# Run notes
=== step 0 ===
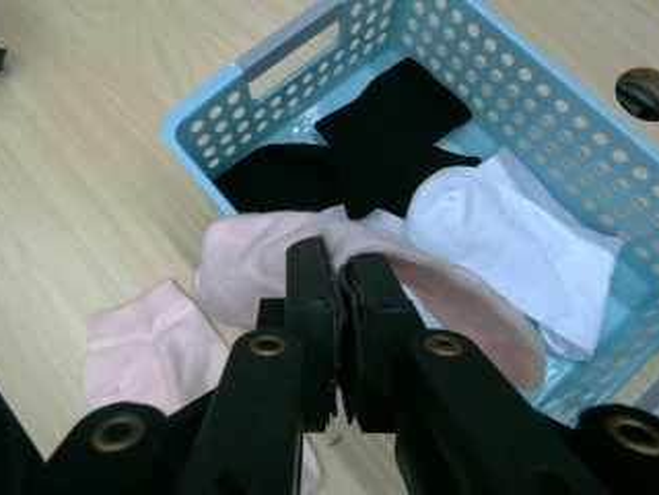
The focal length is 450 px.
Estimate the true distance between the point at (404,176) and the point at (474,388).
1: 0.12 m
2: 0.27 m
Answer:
2: 0.27 m
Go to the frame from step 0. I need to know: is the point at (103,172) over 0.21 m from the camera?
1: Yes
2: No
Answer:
1: Yes
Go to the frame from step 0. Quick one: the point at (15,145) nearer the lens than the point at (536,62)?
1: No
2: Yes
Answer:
1: No
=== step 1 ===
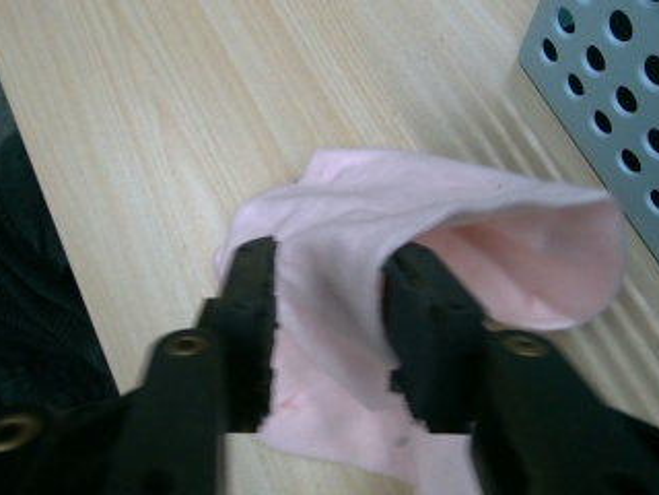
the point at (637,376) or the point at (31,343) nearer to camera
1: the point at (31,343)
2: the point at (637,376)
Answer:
2: the point at (637,376)
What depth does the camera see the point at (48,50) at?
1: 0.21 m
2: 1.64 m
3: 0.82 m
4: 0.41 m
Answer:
1: 0.21 m
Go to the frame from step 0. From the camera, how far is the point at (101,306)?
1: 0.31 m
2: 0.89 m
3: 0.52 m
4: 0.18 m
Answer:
1: 0.31 m
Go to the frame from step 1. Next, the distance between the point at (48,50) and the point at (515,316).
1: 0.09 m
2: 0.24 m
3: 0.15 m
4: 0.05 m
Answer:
2: 0.24 m
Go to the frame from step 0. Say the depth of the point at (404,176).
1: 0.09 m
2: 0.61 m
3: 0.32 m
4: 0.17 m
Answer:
3: 0.32 m
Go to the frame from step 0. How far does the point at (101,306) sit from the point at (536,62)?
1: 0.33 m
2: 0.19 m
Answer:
1: 0.33 m
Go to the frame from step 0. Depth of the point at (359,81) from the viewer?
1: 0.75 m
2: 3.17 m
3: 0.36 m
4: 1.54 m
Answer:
3: 0.36 m
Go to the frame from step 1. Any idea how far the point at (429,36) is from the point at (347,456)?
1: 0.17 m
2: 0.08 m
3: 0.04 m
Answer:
1: 0.17 m
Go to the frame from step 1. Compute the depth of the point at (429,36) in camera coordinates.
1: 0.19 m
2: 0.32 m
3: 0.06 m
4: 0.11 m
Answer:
1: 0.19 m
